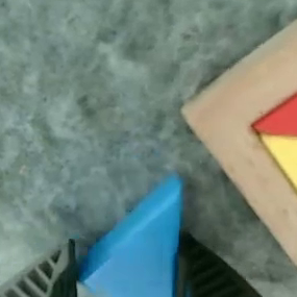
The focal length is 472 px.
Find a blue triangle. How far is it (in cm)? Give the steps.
Location: (145, 230)
Edges: (88, 252), (175, 259)
Size in pixels = sqrt((175 - 88)^2 + (259 - 252)^2) = 87 px
Actual size ≈ 2.1 cm
Depth = focal length * actual size / size in pixels = 472 * 2.1 / 87 = 11.4 cm
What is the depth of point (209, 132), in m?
0.10
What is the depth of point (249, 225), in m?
0.12
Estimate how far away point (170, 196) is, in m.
0.10
